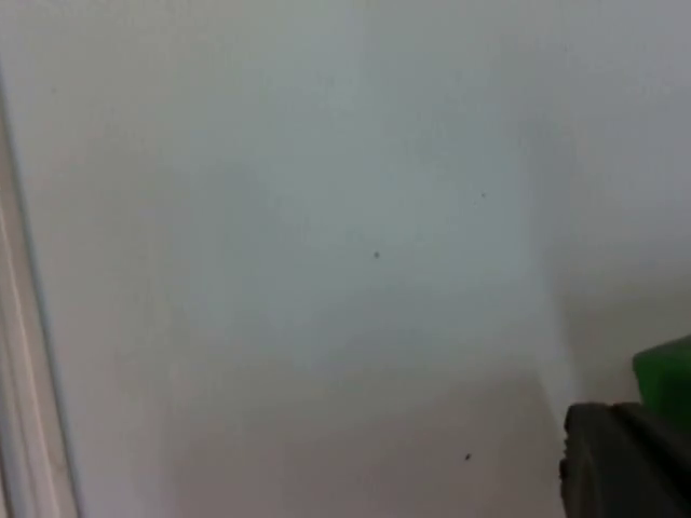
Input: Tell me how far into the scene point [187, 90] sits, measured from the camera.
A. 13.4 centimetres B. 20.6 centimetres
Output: A
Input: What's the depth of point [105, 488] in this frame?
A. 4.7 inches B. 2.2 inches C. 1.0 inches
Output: A
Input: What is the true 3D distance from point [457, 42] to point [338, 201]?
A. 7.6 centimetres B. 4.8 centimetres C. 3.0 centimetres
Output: B
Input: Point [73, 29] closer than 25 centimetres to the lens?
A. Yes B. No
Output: A
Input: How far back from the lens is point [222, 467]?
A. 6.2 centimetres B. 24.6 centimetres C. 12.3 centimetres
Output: C
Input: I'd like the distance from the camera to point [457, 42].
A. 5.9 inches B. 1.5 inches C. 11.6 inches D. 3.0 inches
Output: A
